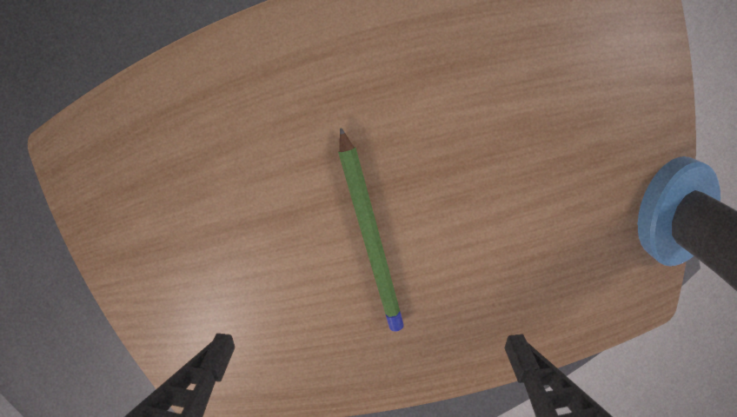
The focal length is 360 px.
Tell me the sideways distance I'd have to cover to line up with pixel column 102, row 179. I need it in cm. 21cm left
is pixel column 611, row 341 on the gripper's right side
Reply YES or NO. YES
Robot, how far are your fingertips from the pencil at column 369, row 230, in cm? 11cm
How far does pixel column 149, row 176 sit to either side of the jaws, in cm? 16cm left
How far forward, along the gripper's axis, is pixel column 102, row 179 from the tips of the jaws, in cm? 12cm
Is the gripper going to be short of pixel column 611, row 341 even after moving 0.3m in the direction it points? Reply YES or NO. NO
